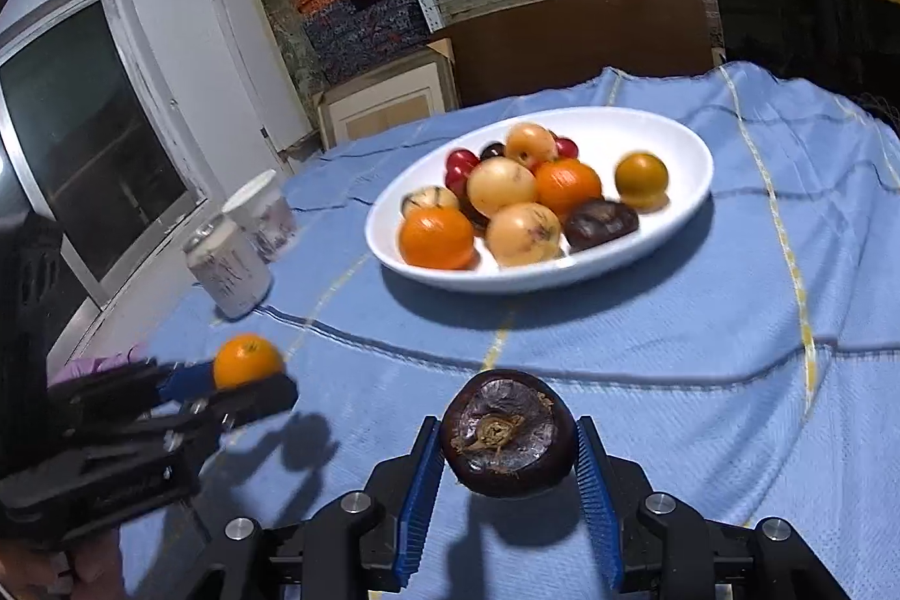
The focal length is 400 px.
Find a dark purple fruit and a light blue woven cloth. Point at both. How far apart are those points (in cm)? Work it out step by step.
Dark purple fruit: pixel (508, 433), depth ≈ 10.9 cm
Light blue woven cloth: pixel (787, 436), depth ≈ 11.7 cm
Offset in the image plane ≈ 10.2 cm
Depth offset = 11.7 - 10.9 = 0.8 cm
Total distance = √(offset in the image plane² + depth offset²) = √(10.2² + 0.8²) = 10.2 cm
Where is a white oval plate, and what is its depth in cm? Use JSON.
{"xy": [606, 133], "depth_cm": 32.5}
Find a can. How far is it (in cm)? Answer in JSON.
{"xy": [222, 257], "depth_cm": 28.9}
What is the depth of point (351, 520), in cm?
6.8
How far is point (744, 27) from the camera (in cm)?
71.1
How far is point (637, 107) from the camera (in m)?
0.399
